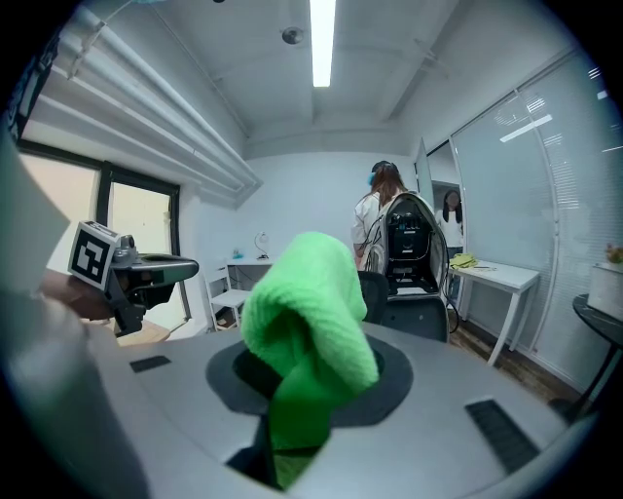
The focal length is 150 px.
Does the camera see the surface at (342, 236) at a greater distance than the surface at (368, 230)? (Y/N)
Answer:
Y
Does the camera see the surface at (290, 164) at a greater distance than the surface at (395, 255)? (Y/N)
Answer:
Y
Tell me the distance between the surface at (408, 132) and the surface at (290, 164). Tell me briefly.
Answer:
About 225 cm apart.
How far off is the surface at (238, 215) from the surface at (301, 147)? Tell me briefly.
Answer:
Estimated: 162 cm.
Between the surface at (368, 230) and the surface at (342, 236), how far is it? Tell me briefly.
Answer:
roughly 159 cm
